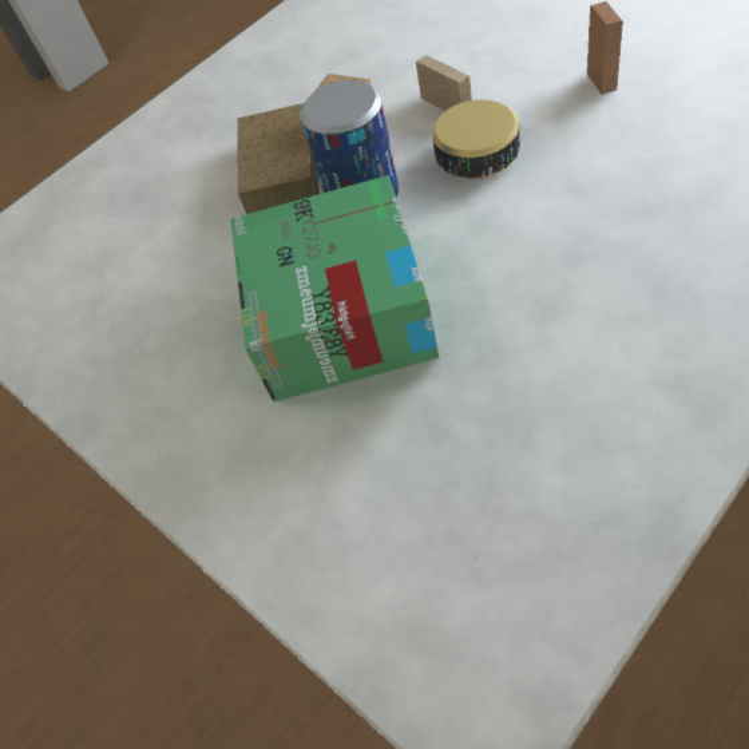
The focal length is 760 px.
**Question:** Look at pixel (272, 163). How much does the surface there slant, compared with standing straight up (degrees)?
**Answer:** 90°

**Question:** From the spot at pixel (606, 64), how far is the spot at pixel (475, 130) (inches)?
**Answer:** 6.1 inches

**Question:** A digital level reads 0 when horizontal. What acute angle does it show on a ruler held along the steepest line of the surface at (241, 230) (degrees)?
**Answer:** 0°

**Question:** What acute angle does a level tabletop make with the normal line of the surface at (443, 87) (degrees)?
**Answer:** 0°

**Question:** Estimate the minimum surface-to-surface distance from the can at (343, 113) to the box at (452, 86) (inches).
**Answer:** 4.2 inches

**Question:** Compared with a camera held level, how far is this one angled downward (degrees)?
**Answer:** 53°

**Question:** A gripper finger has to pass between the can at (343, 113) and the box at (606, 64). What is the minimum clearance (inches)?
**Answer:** 9.2 inches

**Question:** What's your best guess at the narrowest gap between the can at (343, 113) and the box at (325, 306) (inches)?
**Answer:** 1.3 inches

